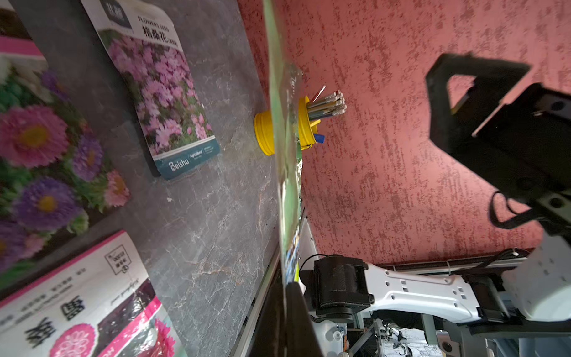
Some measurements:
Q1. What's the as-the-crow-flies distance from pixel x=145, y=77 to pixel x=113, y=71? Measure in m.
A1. ~0.027m

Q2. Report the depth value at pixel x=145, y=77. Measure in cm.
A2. ~20.5cm

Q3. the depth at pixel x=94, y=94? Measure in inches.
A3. ~6.5in

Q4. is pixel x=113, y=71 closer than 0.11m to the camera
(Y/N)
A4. N

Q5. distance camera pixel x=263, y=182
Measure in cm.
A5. ~43.4cm

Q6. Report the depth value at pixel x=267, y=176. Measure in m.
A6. ~0.457m

